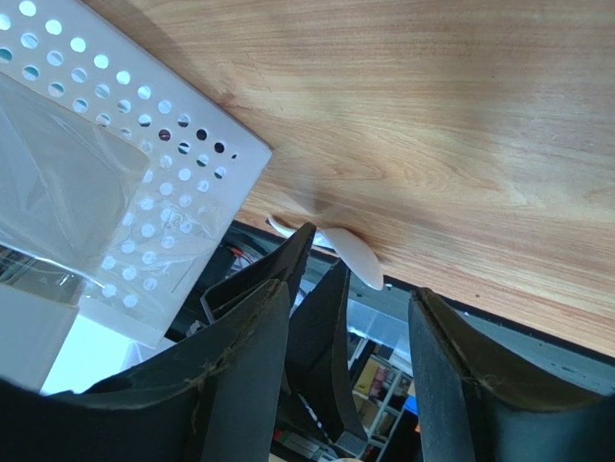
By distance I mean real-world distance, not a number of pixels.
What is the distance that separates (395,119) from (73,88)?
0.380 feet

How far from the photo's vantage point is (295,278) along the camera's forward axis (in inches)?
11.38

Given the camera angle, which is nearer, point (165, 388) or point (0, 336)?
point (165, 388)

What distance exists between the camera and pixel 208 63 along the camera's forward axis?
182 mm

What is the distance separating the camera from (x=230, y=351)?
0.091m

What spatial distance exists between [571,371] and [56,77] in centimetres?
32.7

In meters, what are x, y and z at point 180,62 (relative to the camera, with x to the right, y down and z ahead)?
(-0.049, -0.065, 0.197)

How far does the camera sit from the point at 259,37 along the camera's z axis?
0.146m

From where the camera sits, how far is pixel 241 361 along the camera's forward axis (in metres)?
0.091

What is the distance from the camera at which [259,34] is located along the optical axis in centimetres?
14.4

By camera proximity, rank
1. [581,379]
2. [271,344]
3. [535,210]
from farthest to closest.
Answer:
[581,379] → [535,210] → [271,344]

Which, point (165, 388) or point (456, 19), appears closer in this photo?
point (165, 388)

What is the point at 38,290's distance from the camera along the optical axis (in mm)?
163

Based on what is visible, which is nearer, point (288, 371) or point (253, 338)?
point (253, 338)

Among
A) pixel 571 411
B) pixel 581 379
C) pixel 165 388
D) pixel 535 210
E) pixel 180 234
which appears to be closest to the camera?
pixel 571 411

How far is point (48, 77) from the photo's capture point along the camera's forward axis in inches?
7.00

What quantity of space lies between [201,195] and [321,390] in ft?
0.413

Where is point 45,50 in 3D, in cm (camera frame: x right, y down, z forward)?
(-8.8, -6.1, 17.5)

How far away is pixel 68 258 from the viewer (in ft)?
0.551

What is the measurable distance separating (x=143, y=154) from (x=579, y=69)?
0.148 meters

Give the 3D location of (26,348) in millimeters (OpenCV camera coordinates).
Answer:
(-86, 36, 160)

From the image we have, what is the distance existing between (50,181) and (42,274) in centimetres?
3.0

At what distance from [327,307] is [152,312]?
0.388 feet
